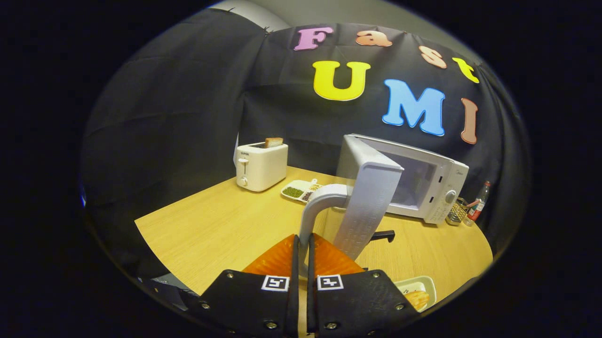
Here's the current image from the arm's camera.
Query: what's the real distance the microwave door near <369, 202> to the spot at <223, 264>
In centimeters, please. Digits only.
Result: 27.9
Query: What's the distance from my viewpoint to the microwave door near <369, 202> (centimeters)? Digits only.
Result: 10.5
Query: Which has the larger depth value, the spot at <266, 63> or the wooden counter near <211, 225>?
Result: spot at <266, 63>
Query: What is the distance between the camera and the white microwave near <423, 183> (centimeters)? Digits only.
Result: 38.6
